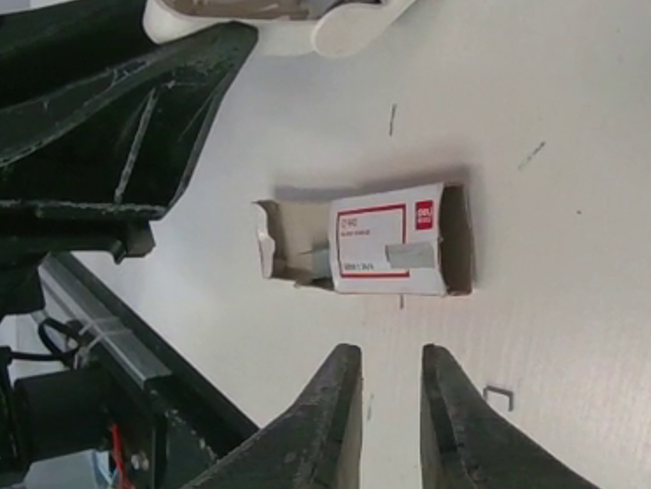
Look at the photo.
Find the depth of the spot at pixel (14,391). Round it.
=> The camera is 0.54 metres from the spot at pixel (14,391).
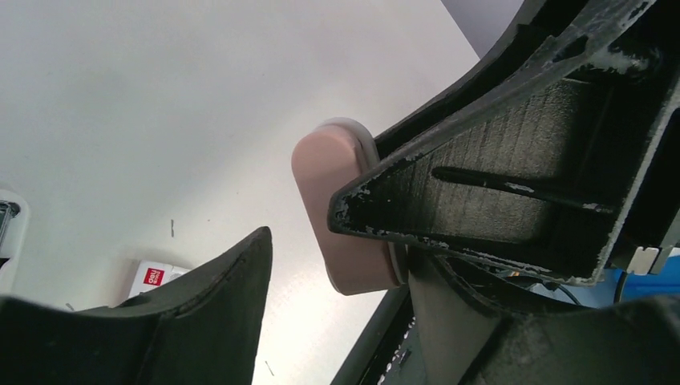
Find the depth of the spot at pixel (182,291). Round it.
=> The camera is 0.08 metres from the spot at pixel (182,291).
